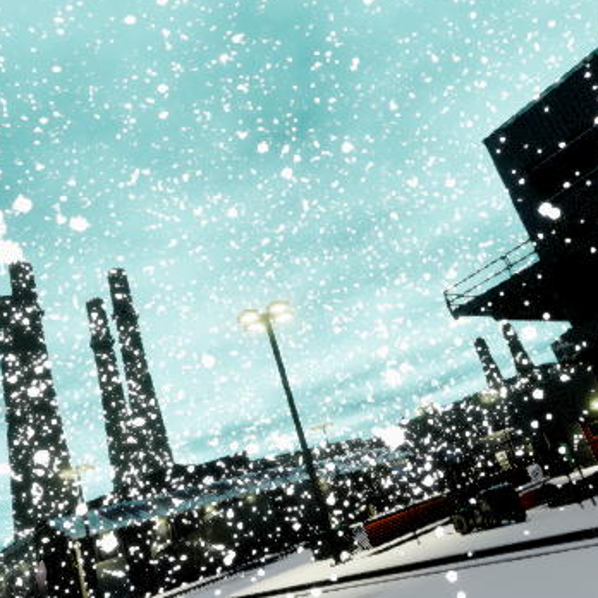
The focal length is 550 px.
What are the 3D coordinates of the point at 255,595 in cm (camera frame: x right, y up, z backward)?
(-149, -1036, -1848)

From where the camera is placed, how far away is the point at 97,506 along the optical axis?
47.3 metres

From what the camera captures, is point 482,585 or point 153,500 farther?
point 153,500

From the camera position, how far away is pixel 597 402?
2810cm

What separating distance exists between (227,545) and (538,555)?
108ft

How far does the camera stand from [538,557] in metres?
10.5

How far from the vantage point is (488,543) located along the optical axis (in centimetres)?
1225

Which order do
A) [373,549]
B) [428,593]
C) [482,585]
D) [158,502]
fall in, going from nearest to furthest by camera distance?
1. [482,585]
2. [428,593]
3. [373,549]
4. [158,502]

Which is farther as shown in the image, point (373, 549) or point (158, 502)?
point (158, 502)

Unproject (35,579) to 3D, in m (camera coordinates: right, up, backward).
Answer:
(-22.60, -24.39, -46.66)

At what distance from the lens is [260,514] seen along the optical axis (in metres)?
38.5

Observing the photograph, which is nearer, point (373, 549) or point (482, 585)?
point (482, 585)

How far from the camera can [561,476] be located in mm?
28198

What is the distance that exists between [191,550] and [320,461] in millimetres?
33835

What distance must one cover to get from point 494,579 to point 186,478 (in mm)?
47525

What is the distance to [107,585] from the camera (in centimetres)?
4492

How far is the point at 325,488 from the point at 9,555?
35.9 m

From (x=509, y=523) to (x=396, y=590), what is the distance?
602cm

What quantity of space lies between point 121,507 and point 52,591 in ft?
25.6

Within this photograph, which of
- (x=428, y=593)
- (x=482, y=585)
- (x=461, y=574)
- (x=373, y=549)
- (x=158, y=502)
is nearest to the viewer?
(x=482, y=585)

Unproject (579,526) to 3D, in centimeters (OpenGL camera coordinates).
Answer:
(572, -467, -1067)

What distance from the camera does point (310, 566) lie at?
22.0 meters

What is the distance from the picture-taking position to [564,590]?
7.67 m
